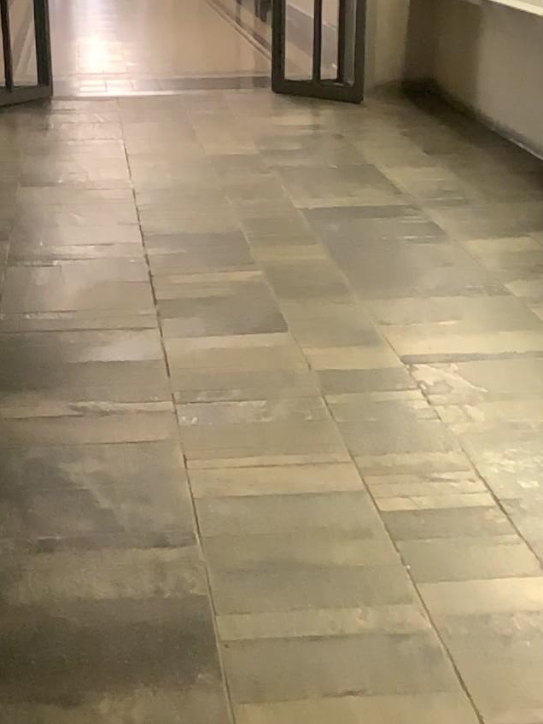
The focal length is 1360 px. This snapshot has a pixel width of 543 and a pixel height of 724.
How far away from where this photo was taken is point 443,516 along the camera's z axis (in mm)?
3330

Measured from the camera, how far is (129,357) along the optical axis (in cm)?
438

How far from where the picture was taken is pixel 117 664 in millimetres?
2701

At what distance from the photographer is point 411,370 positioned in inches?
169

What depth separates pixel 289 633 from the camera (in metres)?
2.82

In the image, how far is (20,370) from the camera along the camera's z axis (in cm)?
426

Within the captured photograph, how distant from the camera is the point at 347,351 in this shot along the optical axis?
4442mm

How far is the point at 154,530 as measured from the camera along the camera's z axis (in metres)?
3.25
